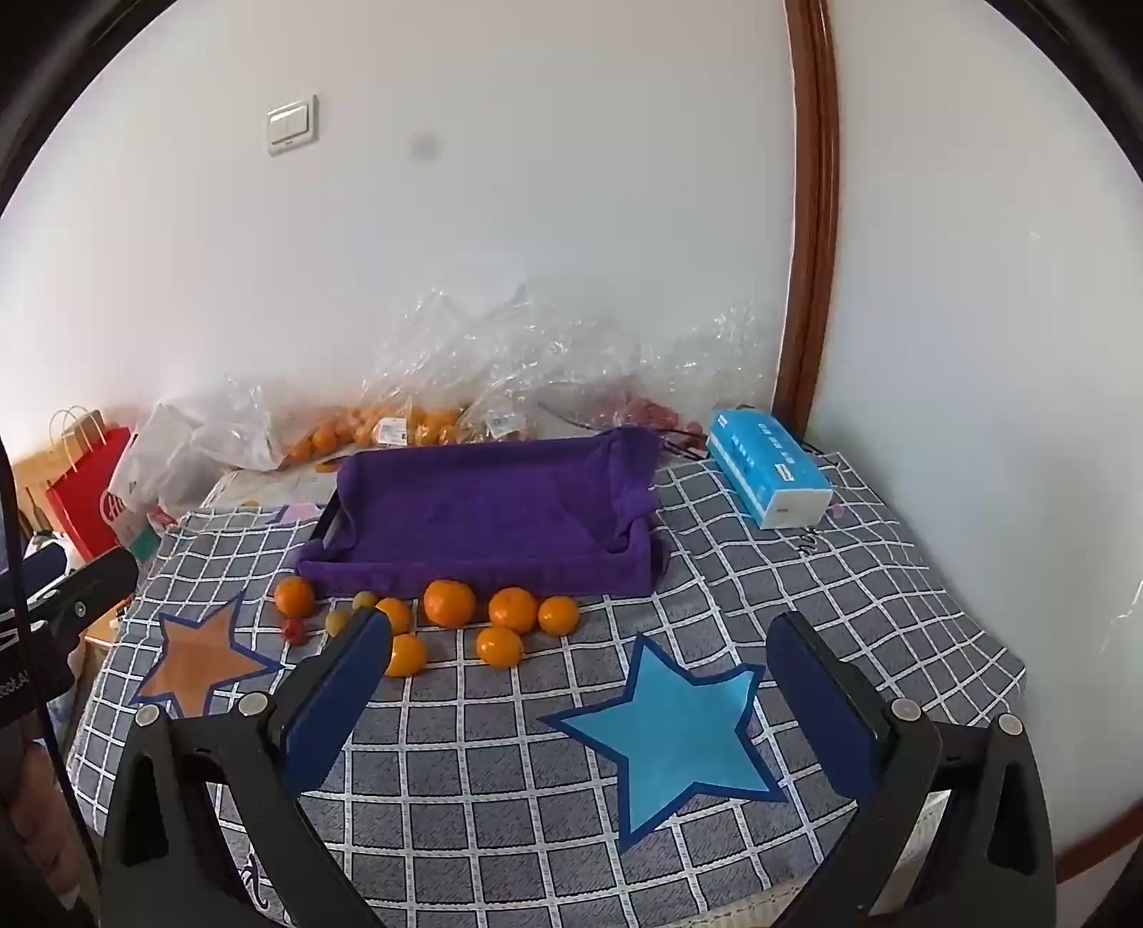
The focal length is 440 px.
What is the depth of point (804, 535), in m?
0.429
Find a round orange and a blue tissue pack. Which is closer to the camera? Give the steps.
Round orange: pixel (513, 607), depth ≈ 33.7 cm
Blue tissue pack: pixel (776, 478), depth ≈ 41.2 cm
Comparison: 33.7 < 41.2
Answer: round orange
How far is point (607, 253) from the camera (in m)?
0.578
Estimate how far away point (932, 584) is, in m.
0.381
